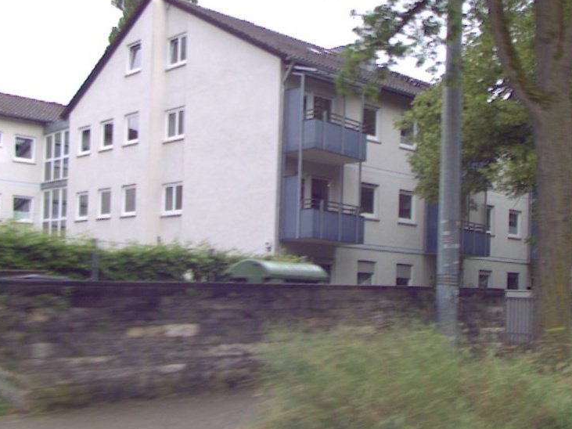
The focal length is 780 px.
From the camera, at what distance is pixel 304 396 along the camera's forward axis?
23.2ft

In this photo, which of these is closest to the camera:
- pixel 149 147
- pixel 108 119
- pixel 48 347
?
pixel 48 347

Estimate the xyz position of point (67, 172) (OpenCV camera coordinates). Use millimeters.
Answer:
(-9825, -1821, 34470)

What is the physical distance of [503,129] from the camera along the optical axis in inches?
775

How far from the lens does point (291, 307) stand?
421 inches

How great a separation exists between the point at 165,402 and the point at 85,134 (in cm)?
3166

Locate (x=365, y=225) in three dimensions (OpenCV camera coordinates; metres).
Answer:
(2.82, 0.41, 28.41)

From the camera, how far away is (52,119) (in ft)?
120

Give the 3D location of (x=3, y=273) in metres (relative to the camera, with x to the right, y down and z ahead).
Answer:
(-3.74, 0.75, 10.00)

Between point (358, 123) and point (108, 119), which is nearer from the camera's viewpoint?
point (358, 123)

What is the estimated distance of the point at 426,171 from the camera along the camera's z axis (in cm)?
2102

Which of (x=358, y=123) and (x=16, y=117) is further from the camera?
(x=16, y=117)

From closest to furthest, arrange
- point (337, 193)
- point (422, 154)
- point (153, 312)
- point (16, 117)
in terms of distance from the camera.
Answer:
1. point (153, 312)
2. point (422, 154)
3. point (337, 193)
4. point (16, 117)

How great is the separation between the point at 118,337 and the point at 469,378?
388 centimetres

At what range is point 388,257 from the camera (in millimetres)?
29401

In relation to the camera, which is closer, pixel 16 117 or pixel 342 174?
pixel 342 174

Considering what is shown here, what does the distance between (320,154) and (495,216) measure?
38.3 ft

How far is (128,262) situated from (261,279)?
287cm

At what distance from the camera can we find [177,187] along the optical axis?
2987 centimetres

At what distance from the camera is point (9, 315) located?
27.3 feet

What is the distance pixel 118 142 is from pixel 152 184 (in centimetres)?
292

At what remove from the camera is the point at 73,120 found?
34642 mm

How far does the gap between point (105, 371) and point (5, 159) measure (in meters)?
29.3
